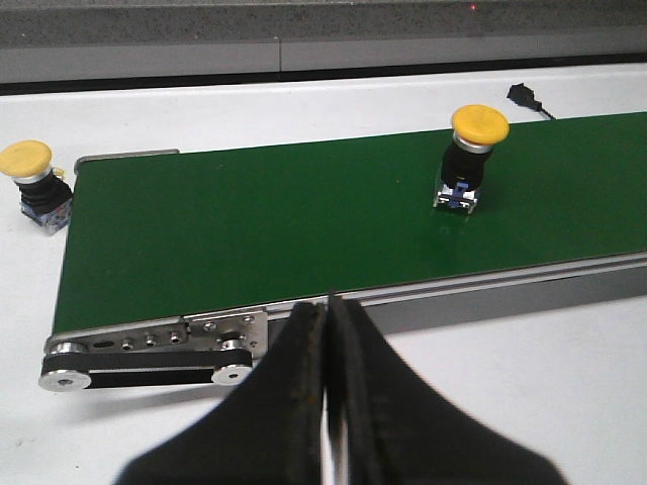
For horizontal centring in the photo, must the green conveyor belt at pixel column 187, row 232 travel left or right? right
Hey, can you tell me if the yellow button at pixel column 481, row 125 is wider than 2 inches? no
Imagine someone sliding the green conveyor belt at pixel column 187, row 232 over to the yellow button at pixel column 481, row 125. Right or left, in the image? right
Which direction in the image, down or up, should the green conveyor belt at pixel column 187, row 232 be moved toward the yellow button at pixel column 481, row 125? up
